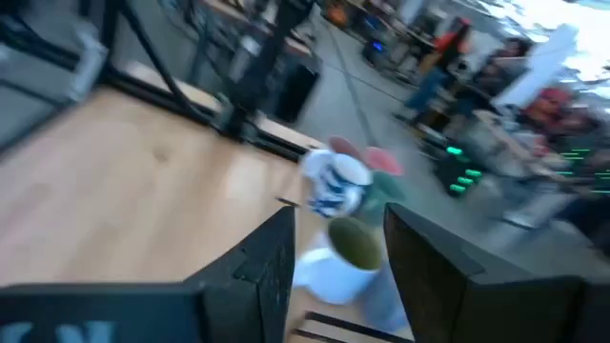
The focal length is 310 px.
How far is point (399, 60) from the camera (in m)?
5.309
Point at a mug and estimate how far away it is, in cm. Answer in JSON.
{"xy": [337, 267], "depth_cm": 40.7}
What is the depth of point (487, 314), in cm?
5.2
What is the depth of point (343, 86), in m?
4.782
